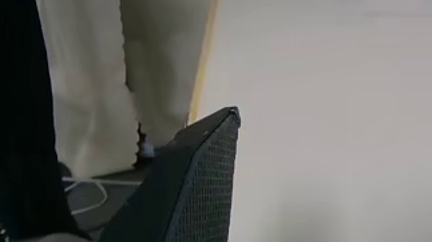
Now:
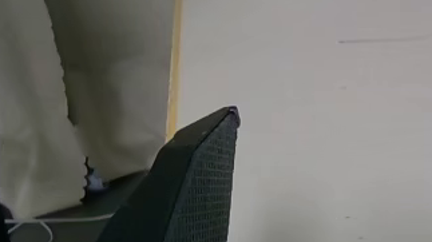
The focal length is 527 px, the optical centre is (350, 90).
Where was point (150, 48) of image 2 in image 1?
[204, 22]
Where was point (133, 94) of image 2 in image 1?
[186, 65]
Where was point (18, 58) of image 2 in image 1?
[83, 24]
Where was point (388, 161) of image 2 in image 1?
[396, 120]
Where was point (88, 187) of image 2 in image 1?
[140, 153]
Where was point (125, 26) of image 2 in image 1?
out of view
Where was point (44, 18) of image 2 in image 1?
out of view
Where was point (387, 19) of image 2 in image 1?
out of view
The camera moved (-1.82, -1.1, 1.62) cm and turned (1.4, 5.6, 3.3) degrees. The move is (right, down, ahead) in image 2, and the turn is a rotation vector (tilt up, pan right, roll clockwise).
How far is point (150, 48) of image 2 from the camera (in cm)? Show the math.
Same point in image 1: (204, 22)
Lens distortion: small
Without the rotation = (204, 22) rotated by (-1.4, -5.6, -3.3) degrees = (144, 43)
Disparity in x = 144 - 150 = -6 px, too small to triangulate
Estimated depth: about 103.3 cm
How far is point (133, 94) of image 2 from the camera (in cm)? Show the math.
Same point in image 1: (186, 65)
Lens distortion: small
Without the rotation = (186, 65) rotated by (-1.4, -5.6, -3.3) degrees = (127, 89)
Disparity in x = 127 - 133 = -6 px, too small to triangulate
Estimated depth: about 107.2 cm
